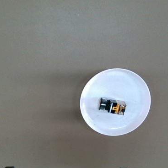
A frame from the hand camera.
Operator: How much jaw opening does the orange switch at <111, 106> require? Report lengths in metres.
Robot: around 0.034 metres
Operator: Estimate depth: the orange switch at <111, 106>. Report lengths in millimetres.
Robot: around 449 millimetres
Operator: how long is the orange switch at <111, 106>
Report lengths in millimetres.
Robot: around 66 millimetres
